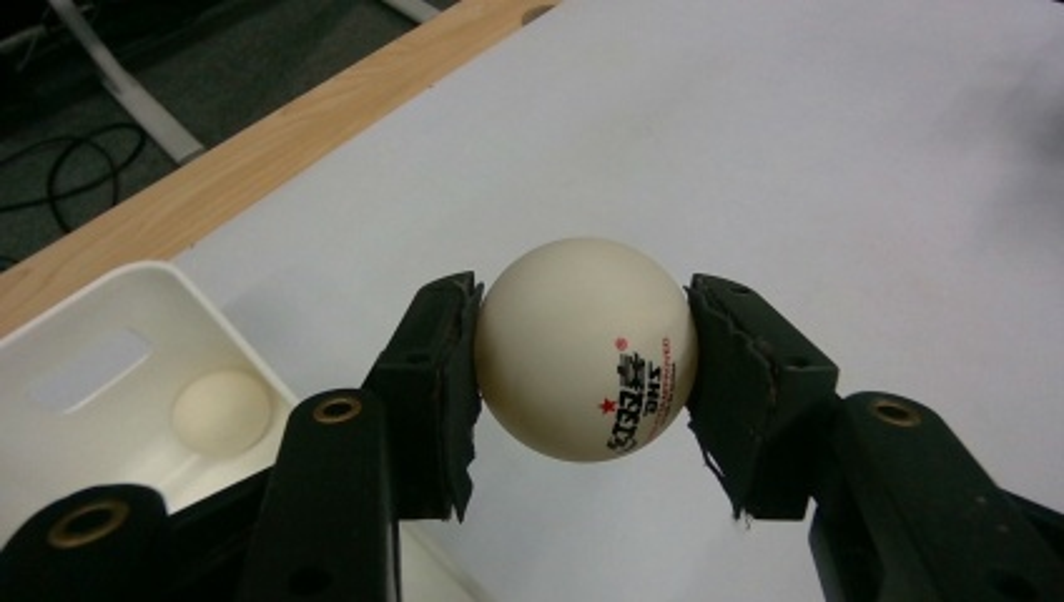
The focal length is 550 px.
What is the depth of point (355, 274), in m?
0.319
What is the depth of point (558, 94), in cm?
40.3
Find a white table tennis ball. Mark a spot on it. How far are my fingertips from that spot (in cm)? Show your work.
Where the fingertips would meet: at (578, 337), depth ≈ 11.4 cm
White table tennis ball: at (224, 407), depth ≈ 24.1 cm
Forward = object depth - fingertip depth = 24.1 - 11.4 = 12.7 cm
Right of the fingertips ≈ -14.6 cm
Down from the fingertips ≈ 4.0 cm
Distance = √(forward² + right² + down²) = √(12.7² + (-14.6)² + 4.0²) = 19.8 cm
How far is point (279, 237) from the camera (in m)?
0.337
